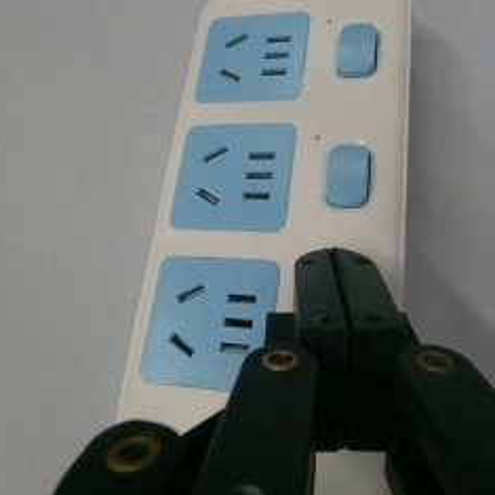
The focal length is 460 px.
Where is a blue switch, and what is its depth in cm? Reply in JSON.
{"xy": [357, 47], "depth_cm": 13.5}
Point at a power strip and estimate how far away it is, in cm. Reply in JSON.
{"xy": [285, 184], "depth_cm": 12.6}
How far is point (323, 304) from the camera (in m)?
0.08
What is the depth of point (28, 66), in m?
0.21
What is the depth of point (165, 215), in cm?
13.2
